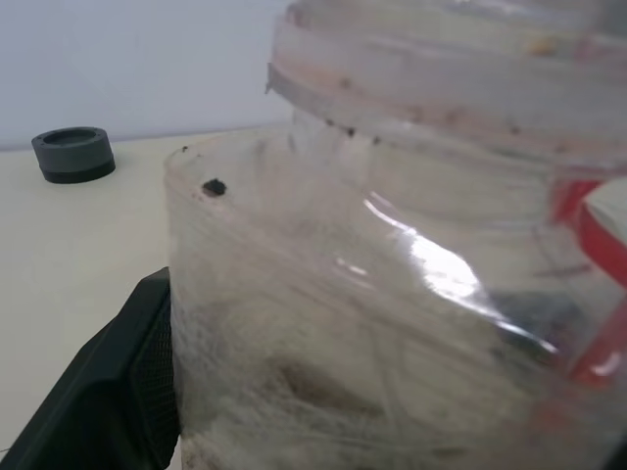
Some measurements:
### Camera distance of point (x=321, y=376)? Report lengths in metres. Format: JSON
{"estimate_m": 0.085}

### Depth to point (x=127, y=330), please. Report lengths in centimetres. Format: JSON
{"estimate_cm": 6.4}

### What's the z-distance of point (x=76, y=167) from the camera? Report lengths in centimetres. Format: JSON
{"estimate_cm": 31.8}

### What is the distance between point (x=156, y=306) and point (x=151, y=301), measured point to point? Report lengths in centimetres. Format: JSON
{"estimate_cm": 0.2}

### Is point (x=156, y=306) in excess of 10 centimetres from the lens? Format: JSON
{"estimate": false}

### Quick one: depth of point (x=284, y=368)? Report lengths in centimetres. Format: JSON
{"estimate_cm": 7.2}

